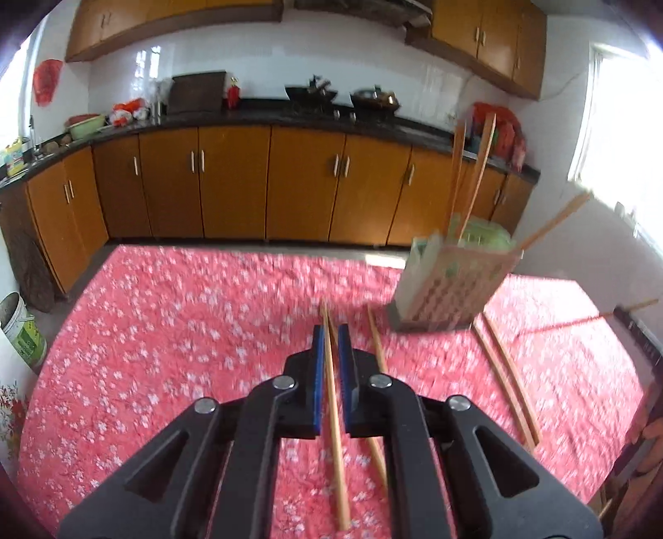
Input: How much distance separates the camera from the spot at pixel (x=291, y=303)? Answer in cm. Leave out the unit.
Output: 32.4
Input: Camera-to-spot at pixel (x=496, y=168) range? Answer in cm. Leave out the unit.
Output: 135.1
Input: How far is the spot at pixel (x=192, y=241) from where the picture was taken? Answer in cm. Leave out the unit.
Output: 141.9
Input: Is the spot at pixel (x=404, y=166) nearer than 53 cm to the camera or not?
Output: No.
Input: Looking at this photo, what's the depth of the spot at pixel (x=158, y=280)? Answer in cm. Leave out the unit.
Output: 30.6
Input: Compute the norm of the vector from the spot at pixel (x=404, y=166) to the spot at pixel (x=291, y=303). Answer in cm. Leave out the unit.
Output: 125.8
